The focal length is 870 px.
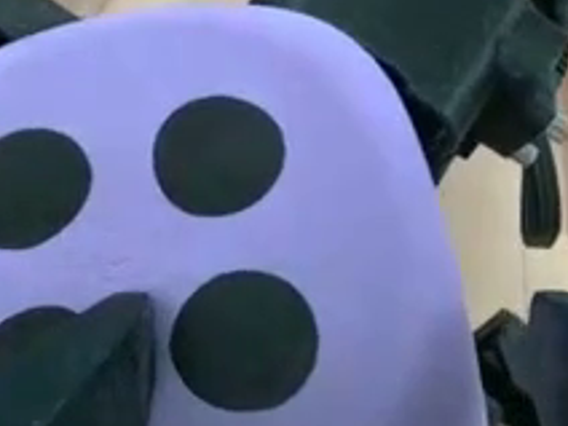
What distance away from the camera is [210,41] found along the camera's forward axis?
0.115 meters

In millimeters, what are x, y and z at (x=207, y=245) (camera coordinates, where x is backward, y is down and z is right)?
(-111, 4, -10)

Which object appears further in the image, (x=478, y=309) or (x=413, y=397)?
(x=478, y=309)

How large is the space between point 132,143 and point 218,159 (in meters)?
0.012

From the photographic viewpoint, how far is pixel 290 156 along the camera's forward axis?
0.366 ft

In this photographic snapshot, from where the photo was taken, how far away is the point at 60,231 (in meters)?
0.113

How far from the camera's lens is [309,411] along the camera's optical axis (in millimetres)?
106

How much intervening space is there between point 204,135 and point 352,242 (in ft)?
0.078

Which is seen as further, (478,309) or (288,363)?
(478,309)

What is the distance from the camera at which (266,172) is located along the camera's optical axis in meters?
0.112

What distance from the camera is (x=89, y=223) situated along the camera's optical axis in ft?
0.370

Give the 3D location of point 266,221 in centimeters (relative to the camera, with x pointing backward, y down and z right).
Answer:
(-11.1, 0.1, -0.2)

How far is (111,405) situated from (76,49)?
5.3 cm

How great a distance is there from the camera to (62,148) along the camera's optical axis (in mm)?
115

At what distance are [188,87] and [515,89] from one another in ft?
0.227

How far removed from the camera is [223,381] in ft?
0.352
